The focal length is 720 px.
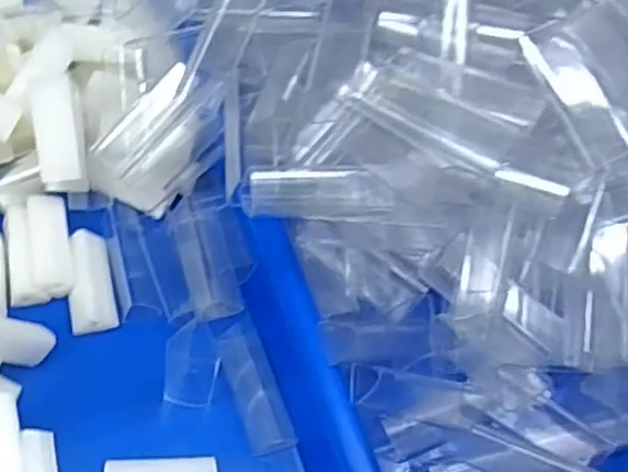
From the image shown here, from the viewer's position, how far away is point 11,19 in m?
0.34

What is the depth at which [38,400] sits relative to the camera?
0.30 meters

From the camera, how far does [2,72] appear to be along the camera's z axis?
0.32 meters

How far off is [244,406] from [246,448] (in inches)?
0.69

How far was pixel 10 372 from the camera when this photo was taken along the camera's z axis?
0.29 m

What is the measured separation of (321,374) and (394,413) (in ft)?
0.13

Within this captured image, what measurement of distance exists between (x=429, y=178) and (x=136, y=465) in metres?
0.17

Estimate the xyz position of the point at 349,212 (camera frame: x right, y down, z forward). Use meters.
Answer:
(0.014, -0.009, 0.318)

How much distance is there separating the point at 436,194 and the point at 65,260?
0.531 ft

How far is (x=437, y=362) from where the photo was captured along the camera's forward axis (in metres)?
0.32

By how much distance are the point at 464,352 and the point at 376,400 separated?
0.04 metres

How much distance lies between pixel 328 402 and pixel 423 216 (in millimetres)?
87

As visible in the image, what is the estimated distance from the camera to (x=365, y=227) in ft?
1.04

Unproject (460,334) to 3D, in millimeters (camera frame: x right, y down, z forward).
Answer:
(60, 42, 316)

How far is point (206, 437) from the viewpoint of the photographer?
305 mm

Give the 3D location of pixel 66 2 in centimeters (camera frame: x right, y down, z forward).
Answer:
(-13.0, -12.3, 37.5)

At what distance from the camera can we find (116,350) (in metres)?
0.31

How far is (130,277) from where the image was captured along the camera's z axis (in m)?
0.32
